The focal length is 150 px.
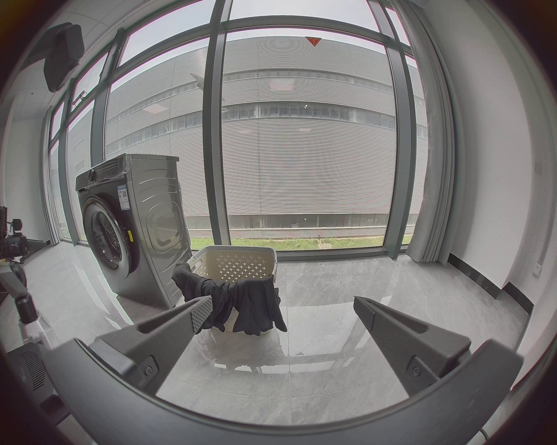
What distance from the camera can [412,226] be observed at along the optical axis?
3.808 feet

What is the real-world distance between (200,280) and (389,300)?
3.309 feet

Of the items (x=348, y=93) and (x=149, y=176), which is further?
(x=348, y=93)

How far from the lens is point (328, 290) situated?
86.6cm

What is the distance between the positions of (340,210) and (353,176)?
289 millimetres

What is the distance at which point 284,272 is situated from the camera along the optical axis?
3.494 feet

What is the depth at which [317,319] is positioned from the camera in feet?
2.20

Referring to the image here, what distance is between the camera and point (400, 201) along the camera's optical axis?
102.8cm

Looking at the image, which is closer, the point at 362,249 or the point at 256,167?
the point at 256,167

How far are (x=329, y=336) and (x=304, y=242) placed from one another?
767 millimetres

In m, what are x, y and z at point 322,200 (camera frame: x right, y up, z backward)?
(0.334, 0.166, -1.135)

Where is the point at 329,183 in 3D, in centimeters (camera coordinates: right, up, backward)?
(38.3, 29.7, -109.0)

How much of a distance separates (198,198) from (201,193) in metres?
0.05

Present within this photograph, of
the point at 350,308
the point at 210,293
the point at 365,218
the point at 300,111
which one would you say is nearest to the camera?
the point at 210,293

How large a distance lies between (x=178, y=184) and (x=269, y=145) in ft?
2.17

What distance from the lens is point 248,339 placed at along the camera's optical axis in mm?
569

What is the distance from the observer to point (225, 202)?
113.1 centimetres

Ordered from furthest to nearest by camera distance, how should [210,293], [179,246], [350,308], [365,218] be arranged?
[365,218], [179,246], [350,308], [210,293]

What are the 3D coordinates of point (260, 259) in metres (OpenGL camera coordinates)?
(-0.093, -0.182, -0.723)

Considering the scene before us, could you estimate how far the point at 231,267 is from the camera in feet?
2.46

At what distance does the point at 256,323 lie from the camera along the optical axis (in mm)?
496

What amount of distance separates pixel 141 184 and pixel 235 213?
0.71 m

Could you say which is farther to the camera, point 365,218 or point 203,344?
point 365,218
